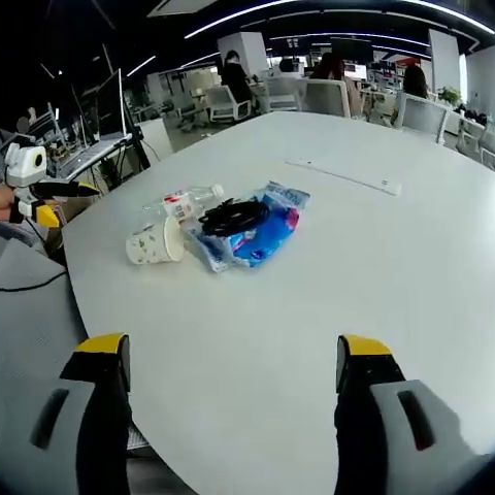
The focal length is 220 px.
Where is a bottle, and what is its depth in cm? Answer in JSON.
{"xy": [188, 203], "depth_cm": 39.0}
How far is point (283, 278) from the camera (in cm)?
28.2
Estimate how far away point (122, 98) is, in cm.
52.4
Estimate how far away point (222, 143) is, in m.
0.745
